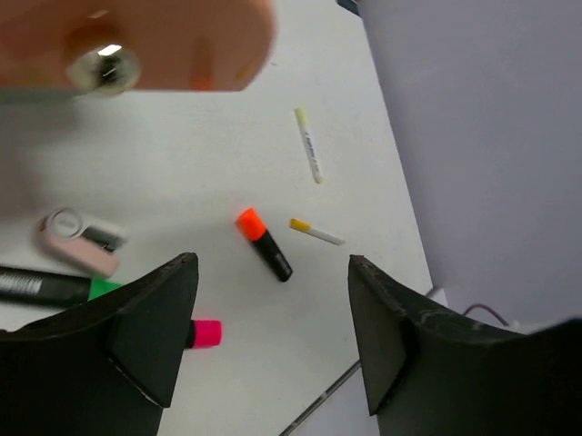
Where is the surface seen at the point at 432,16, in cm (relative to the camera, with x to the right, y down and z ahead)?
(33.2, -45.8, 79.0)

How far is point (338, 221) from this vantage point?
596mm

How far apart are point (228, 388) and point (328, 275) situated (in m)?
0.232

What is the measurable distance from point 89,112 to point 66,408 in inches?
12.71

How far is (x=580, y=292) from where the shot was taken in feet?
2.333

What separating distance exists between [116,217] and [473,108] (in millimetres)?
759

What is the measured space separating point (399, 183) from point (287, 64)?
1.279 ft

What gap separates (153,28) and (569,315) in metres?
0.907

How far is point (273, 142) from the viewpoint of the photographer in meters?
0.509

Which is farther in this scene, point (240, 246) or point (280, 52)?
point (280, 52)

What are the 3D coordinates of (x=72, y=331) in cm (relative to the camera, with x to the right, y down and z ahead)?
(-4.1, 2.1, 6.8)

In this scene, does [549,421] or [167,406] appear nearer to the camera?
[549,421]

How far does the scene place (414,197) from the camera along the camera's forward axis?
0.878m

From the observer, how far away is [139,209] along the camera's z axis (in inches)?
13.52

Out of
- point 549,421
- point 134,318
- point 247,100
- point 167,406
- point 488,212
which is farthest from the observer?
point 488,212

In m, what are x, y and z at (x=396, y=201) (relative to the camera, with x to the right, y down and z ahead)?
(0.247, -0.045, 0.782)

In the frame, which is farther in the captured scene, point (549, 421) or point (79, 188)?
point (79, 188)

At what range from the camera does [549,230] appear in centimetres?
72.5

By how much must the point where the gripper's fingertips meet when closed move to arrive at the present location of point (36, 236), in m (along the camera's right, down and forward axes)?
(-0.188, -0.005, 0.126)

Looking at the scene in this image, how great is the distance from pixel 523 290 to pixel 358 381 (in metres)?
0.478

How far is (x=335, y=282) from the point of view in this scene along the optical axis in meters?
0.557

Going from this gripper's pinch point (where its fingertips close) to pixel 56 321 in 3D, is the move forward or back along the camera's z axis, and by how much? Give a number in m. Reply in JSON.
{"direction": "back", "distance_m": 0.072}

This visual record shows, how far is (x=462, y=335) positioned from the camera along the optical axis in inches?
2.57

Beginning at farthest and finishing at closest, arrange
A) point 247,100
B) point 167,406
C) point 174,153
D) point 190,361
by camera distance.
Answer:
point 247,100
point 174,153
point 190,361
point 167,406

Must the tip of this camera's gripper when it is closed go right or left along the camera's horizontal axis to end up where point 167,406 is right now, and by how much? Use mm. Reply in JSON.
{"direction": "left", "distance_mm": 32}

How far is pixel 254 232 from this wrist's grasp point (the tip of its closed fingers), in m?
0.285

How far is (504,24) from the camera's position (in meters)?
0.712
